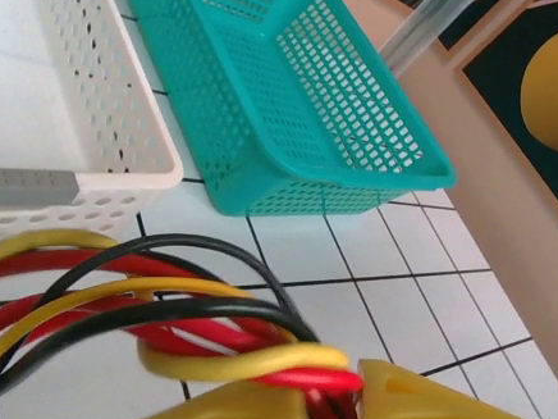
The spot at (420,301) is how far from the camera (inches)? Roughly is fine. 20
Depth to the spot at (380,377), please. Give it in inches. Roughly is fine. 3
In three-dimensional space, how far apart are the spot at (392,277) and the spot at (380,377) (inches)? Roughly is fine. 18
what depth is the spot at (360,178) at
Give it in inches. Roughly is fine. 15
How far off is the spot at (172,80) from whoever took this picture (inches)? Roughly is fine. 18
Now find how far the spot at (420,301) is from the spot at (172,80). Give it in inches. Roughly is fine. 13
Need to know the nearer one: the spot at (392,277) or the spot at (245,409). spot at (245,409)
